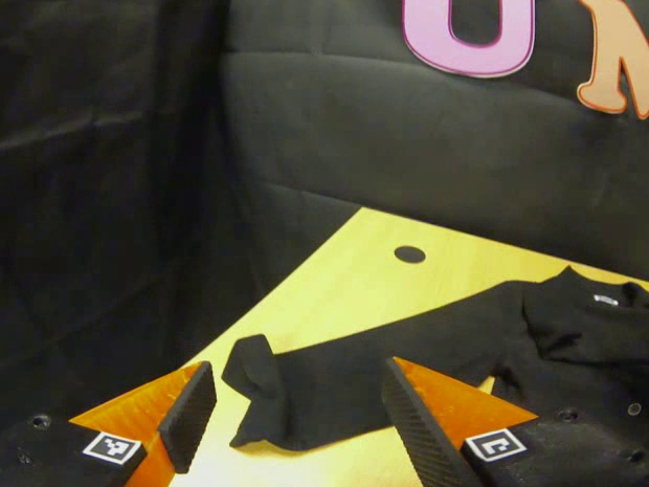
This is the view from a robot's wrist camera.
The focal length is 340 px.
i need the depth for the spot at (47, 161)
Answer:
0.344 meters
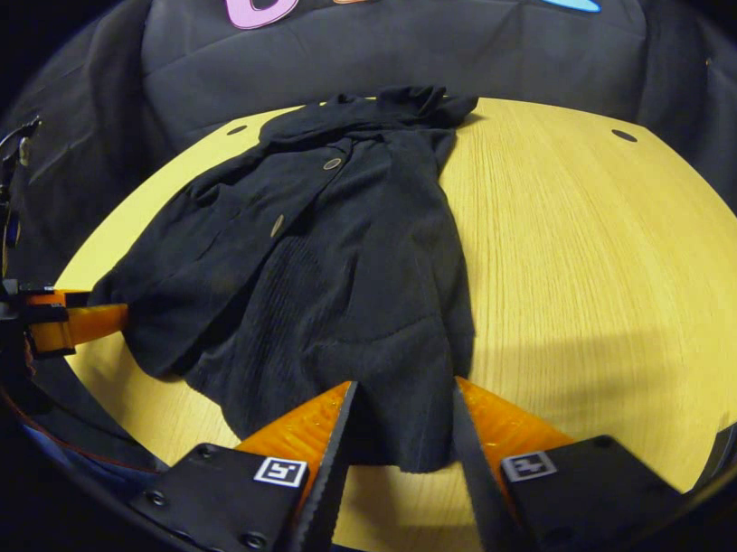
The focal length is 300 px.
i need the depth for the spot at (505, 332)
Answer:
0.151 meters
